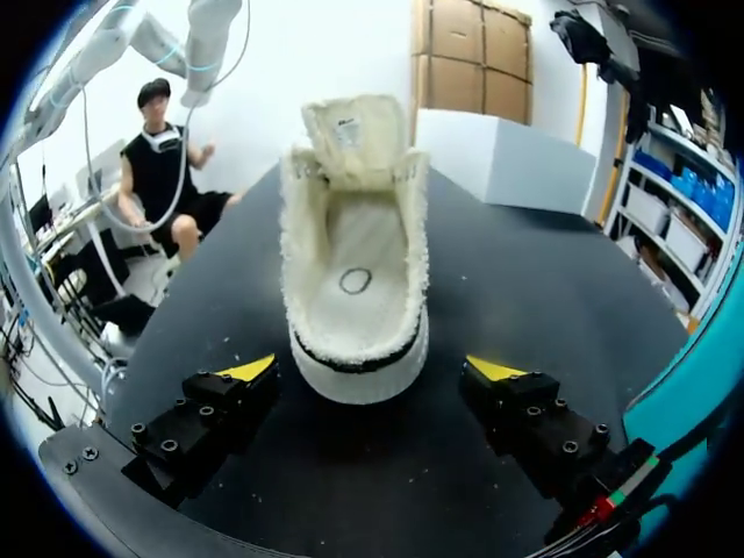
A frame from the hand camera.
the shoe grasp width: 7.6 cm
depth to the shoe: 19.3 cm
